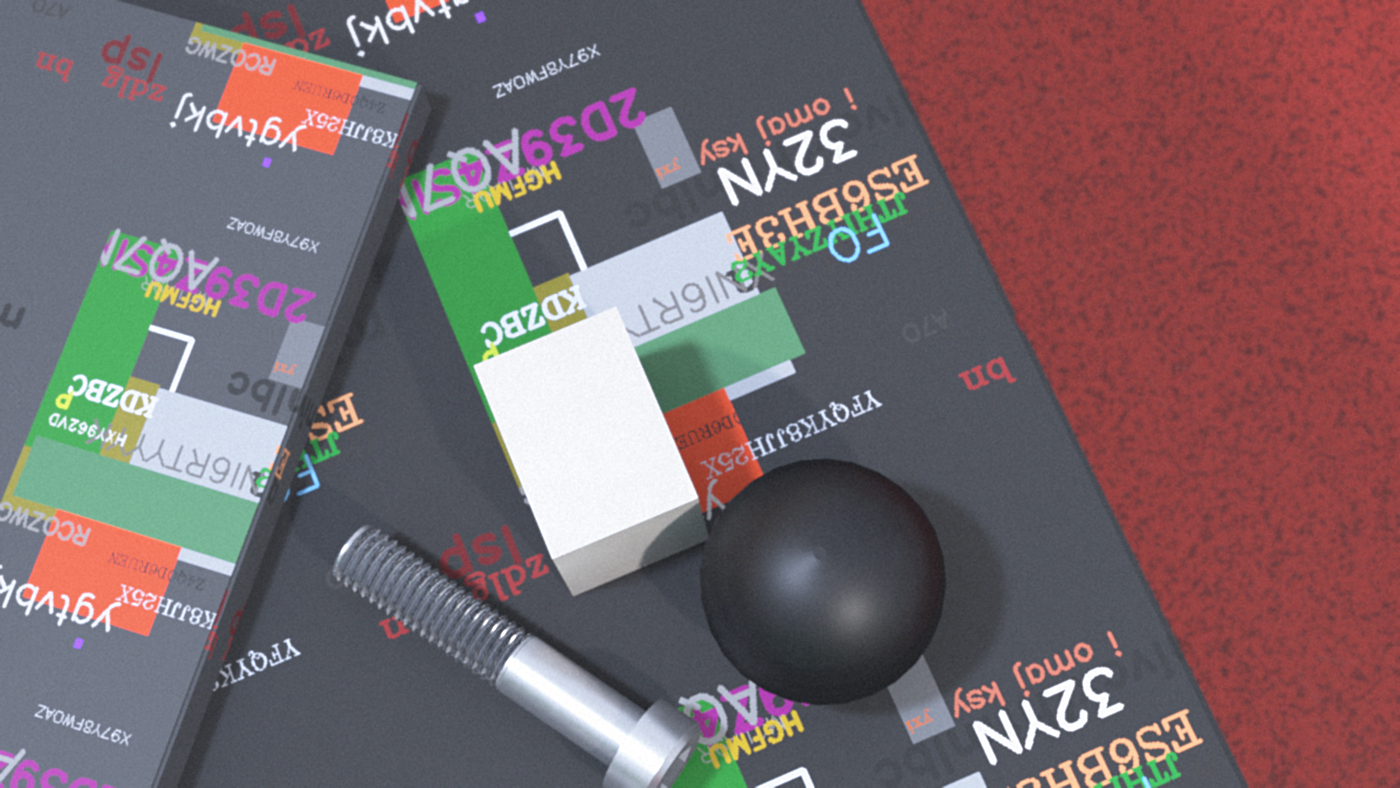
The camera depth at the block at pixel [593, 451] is 56.6 cm.
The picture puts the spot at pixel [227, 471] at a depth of 59.7 cm.
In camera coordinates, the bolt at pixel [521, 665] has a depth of 57.4 cm.
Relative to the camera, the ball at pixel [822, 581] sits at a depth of 53.8 cm.
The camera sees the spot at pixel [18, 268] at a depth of 61.6 cm.
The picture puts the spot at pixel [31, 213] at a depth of 62.0 cm.
